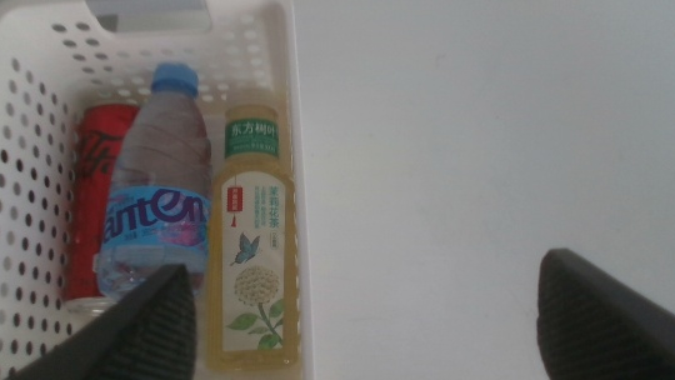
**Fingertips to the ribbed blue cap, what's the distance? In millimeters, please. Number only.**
305

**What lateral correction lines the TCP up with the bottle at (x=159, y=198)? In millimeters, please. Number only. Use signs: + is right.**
-117

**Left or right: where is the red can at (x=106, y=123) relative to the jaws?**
left

